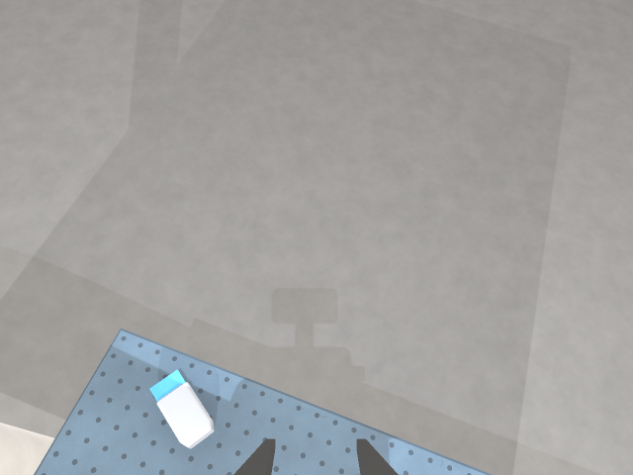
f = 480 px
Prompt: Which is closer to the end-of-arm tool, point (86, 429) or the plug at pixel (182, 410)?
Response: The plug at pixel (182, 410).

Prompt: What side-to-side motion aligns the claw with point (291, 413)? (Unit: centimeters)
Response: 1.8 cm to the left.

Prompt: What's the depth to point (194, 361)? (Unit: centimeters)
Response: 36.7 cm.

